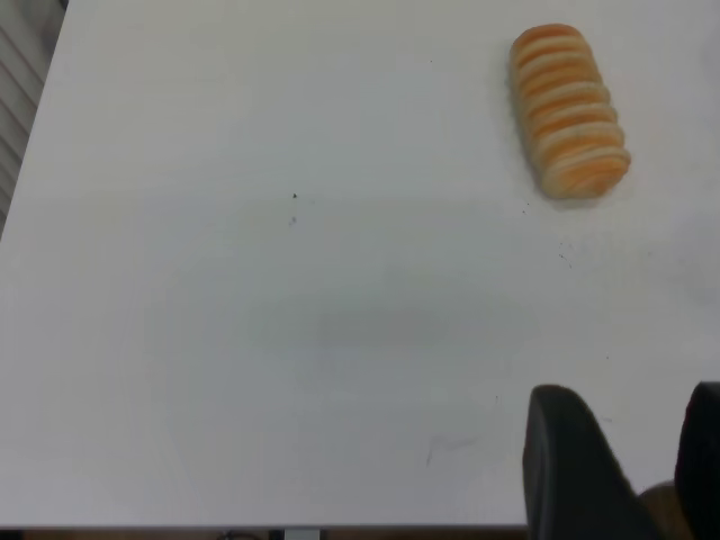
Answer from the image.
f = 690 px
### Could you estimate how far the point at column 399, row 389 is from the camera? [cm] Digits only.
43.9

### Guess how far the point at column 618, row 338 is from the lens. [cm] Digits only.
44.8

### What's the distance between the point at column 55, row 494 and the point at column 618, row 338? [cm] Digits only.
36.3

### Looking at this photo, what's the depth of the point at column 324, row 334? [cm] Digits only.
45.9

